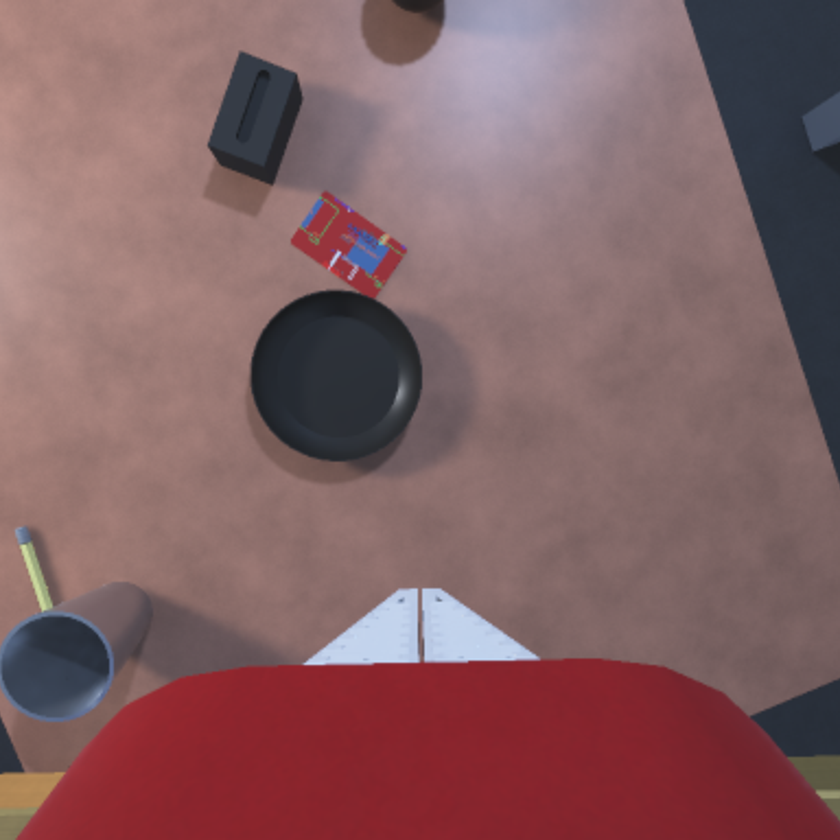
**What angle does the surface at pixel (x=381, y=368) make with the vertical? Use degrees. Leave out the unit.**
90

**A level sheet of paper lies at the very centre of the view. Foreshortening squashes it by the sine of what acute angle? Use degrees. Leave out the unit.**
85

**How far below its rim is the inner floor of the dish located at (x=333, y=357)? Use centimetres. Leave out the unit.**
2.1

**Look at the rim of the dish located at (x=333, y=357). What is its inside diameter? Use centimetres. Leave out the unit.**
13.8

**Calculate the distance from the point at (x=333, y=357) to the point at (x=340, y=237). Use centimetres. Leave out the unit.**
10.3

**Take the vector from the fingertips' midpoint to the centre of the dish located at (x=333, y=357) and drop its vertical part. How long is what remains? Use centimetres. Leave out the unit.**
7.7

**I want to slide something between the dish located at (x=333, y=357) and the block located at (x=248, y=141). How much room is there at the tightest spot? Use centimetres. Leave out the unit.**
10.0

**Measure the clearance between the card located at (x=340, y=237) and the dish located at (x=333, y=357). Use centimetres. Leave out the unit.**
1.4

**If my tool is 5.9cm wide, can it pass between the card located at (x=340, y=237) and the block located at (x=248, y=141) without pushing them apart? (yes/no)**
no

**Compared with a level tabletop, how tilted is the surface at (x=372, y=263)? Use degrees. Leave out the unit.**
0

